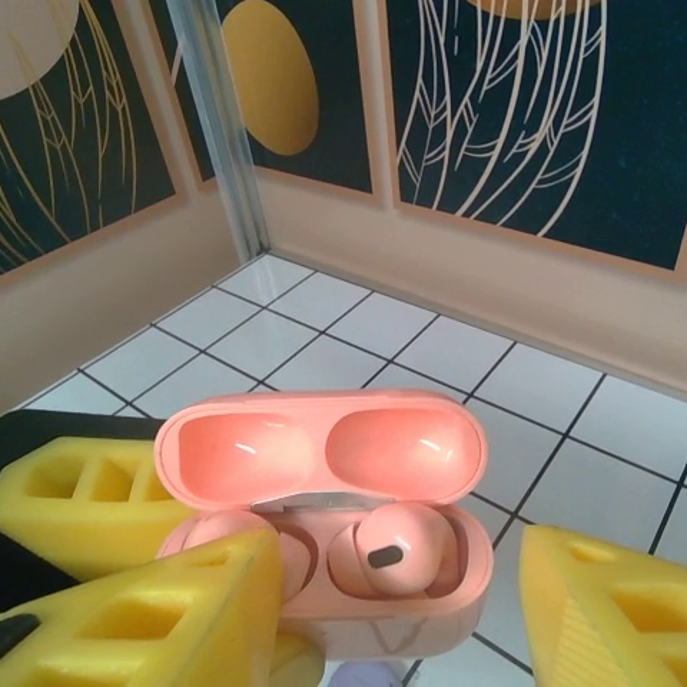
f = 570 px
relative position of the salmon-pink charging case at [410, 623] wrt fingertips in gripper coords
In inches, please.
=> 0.1 in to the right, 0.4 in down and 0.2 in back
